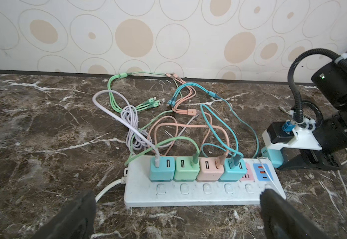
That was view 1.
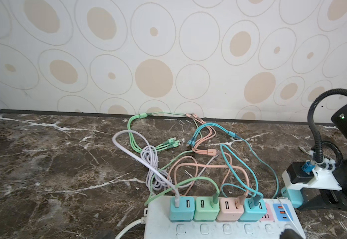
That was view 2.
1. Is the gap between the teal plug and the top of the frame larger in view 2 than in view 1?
yes
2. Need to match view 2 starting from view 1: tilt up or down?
up
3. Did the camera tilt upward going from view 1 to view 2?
yes
